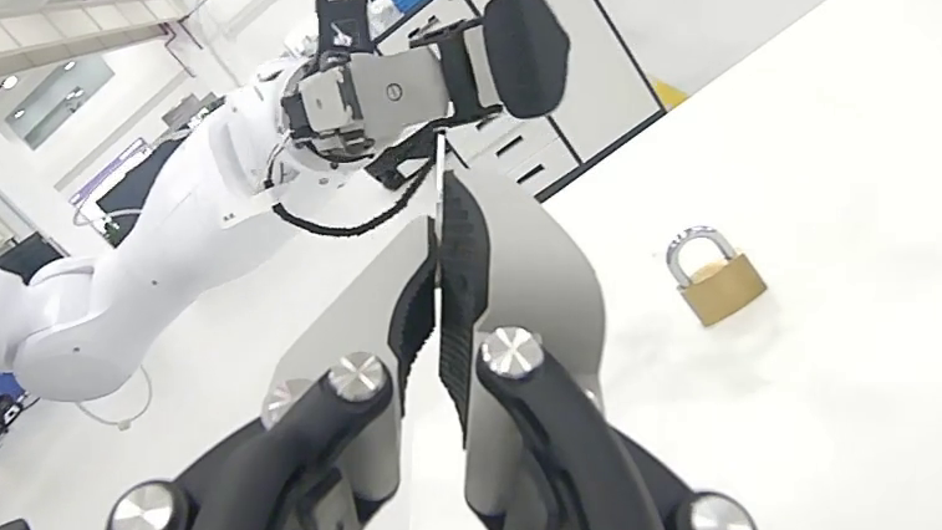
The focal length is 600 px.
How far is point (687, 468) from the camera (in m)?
0.30
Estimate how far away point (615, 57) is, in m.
2.19
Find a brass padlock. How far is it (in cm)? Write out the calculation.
Position in the image: (716, 290)
Endpoints: (680, 292), (738, 252)
Apparent span = sqrt((738 - 680)**2 + (292 - 252)**2) = 70 px
Physical span ~ 4.1 cm
Distance from the camera = focal length * physical span / apparent span = 600 * 4.1 / 70 = 35.1 cm
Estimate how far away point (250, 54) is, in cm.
581.0
